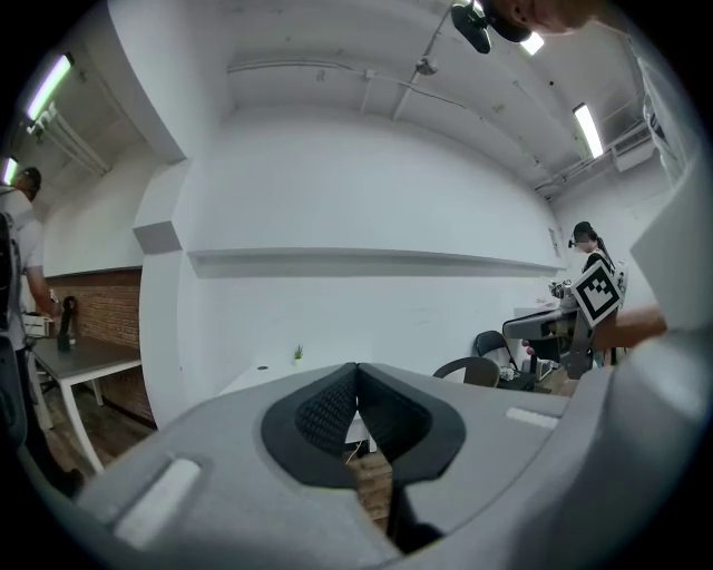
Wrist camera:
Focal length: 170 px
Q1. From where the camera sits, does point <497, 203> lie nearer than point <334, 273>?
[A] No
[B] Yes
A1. A

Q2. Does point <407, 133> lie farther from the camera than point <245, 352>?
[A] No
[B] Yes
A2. B

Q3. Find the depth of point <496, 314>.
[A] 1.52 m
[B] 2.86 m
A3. A

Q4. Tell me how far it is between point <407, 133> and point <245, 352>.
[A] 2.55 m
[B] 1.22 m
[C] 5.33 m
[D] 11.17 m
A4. A

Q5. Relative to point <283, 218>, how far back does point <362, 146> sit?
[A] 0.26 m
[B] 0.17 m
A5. A

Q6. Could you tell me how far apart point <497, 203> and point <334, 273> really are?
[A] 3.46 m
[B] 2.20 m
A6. B

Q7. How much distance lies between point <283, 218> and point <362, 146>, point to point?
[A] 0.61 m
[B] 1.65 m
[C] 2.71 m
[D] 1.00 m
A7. D

